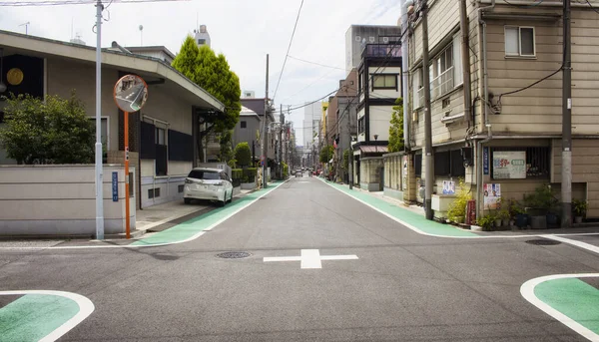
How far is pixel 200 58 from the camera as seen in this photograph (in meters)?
26.7

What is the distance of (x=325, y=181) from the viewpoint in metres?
61.3

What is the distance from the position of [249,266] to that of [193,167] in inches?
744

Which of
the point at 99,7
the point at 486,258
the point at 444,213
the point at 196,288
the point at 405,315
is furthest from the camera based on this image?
the point at 444,213

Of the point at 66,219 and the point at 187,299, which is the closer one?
the point at 187,299

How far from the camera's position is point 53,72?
48.7 feet

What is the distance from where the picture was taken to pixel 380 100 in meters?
39.6

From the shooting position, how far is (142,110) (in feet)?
54.5

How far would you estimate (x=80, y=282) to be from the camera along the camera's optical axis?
624 cm

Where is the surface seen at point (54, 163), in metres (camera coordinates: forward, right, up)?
(11.73, -6.84, 0.22)

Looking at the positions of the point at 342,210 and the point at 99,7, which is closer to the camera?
the point at 99,7

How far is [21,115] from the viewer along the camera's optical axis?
11266 millimetres

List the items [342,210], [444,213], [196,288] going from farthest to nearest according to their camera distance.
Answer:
[342,210], [444,213], [196,288]

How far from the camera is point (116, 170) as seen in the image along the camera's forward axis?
10.3m

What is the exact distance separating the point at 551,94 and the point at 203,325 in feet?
38.5

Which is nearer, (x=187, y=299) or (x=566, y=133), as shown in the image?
(x=187, y=299)

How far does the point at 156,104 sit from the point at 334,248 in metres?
12.8

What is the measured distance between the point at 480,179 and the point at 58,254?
1053 cm

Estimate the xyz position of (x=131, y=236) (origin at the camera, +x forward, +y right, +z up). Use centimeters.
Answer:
(1036, -415, -162)

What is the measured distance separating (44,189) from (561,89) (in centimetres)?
1402

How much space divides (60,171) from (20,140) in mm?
2078

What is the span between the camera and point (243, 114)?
57.7 m

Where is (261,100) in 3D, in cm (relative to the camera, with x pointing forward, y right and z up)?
(6862, -628, 1158)
